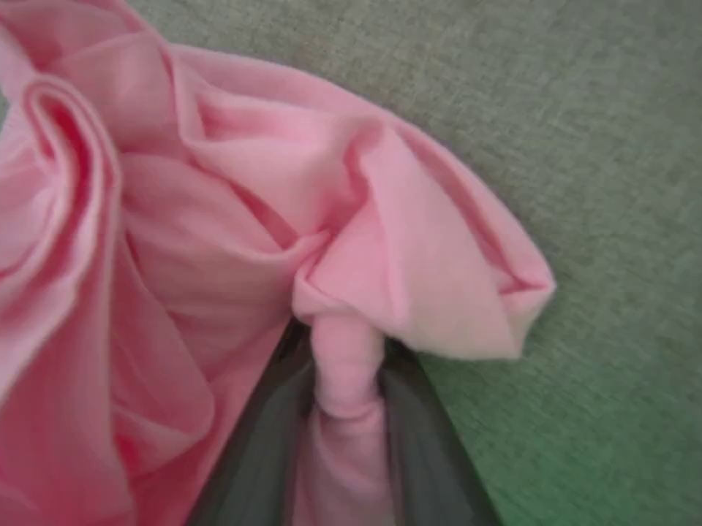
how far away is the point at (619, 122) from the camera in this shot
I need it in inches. Approx. 3.1 inches.
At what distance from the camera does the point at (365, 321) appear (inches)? Approx. 2.9 inches.
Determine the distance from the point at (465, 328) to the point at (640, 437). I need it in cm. Approx. 5.0 centimeters.
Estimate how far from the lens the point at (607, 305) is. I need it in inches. Approx. 3.2 inches.
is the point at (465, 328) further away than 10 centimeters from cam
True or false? False.
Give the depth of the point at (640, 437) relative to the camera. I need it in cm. Approx. 8.0 centimeters.
